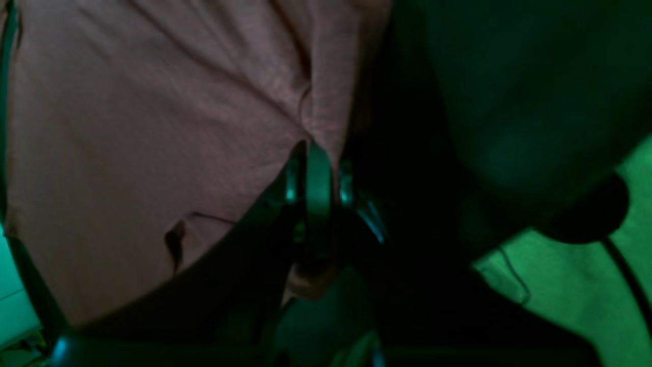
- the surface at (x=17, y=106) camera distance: 0.342 m
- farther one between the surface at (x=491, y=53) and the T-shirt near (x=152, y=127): the T-shirt near (x=152, y=127)
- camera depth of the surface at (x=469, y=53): 0.111 m
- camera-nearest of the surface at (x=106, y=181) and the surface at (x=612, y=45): the surface at (x=612, y=45)
